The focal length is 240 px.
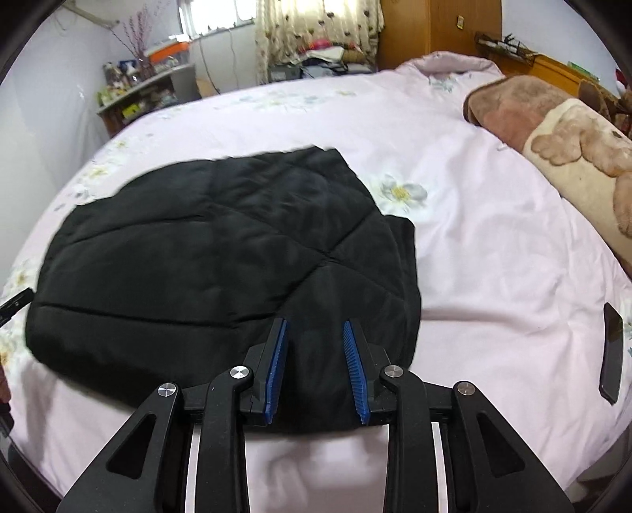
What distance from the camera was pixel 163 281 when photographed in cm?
14.4

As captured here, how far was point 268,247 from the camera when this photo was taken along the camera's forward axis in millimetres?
163

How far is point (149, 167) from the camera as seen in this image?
1.532 feet

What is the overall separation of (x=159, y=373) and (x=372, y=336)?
13.7 cm

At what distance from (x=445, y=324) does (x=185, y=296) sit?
222mm

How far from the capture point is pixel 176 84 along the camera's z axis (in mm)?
1097

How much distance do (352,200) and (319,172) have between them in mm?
50

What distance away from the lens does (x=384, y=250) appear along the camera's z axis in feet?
0.577

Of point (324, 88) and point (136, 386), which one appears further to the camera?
point (324, 88)

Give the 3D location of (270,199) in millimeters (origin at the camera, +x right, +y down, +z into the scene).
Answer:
(-36, -53, 191)

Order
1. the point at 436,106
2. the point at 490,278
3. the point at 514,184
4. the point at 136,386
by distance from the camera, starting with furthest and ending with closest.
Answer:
the point at 436,106
the point at 514,184
the point at 490,278
the point at 136,386

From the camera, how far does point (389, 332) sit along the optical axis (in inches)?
5.72

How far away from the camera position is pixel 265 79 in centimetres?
136.0

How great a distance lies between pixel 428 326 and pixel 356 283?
0.340 feet

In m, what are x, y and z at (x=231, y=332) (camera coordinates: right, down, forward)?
(-0.050, 0.041, 0.136)

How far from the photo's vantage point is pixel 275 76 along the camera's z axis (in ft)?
4.209

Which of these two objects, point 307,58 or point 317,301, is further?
point 307,58

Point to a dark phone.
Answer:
(612, 352)
